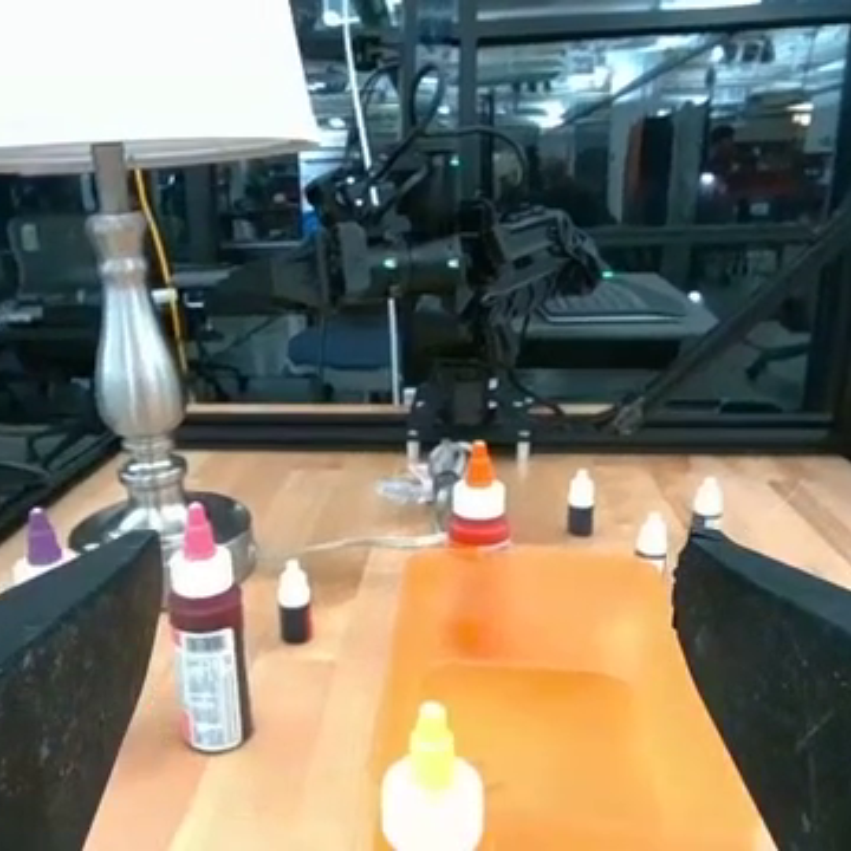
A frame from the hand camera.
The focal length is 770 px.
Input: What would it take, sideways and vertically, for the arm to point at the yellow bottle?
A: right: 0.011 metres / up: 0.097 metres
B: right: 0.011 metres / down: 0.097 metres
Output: B
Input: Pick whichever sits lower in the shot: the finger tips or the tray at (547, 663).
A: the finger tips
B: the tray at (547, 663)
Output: B
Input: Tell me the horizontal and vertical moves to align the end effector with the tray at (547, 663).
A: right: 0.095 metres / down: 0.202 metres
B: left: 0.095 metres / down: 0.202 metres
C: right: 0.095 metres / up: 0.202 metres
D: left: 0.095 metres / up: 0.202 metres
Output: A
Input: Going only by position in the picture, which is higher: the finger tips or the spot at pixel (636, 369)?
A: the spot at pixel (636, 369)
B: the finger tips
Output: A
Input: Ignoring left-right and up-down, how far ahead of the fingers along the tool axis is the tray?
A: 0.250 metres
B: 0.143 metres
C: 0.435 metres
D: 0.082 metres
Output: A
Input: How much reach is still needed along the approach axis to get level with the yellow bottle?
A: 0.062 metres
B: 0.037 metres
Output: A
